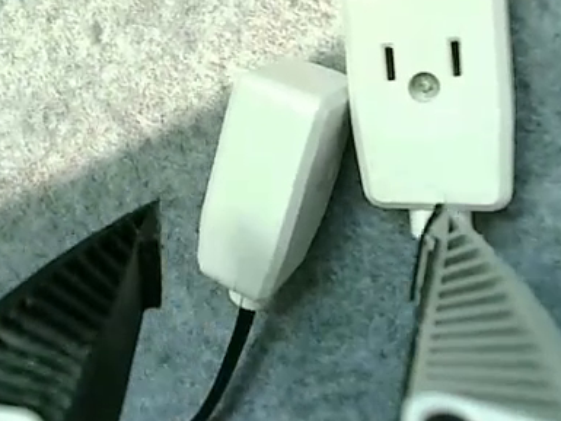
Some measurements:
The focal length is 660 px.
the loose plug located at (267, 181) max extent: 5.9 cm
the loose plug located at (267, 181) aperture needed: 2.8 cm
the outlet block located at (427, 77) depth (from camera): 12.7 cm
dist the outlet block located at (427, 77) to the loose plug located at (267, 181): 3.9 cm
